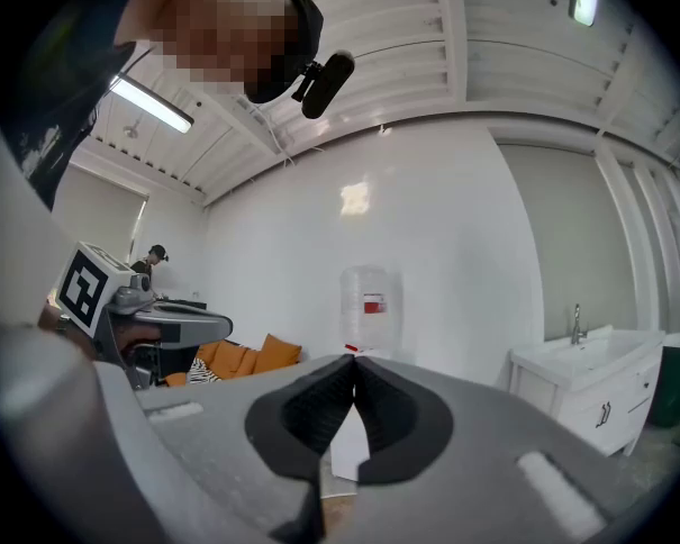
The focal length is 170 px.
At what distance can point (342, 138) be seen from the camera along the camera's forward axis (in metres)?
1.575

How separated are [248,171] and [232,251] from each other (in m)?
1.097

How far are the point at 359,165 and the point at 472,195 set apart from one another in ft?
3.230

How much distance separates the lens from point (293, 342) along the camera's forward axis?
52.19 inches

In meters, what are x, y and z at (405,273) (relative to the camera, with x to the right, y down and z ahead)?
(0.428, 0.011, 1.071)

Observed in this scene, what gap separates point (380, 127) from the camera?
1391 mm

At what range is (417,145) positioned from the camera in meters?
1.198

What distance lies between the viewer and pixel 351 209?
4.397 ft

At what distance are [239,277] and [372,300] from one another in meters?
1.598

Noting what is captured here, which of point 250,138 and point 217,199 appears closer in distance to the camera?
point 250,138

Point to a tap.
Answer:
[577,324]

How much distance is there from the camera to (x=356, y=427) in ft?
2.293

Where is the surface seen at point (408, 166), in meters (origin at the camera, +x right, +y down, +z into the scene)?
(0.551, -0.862, 1.197)

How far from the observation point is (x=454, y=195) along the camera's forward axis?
100.9 cm

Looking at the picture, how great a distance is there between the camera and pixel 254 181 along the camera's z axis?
2104 millimetres

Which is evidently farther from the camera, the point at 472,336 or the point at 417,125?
the point at 417,125

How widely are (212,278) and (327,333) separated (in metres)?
1.923

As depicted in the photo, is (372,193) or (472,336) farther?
(372,193)
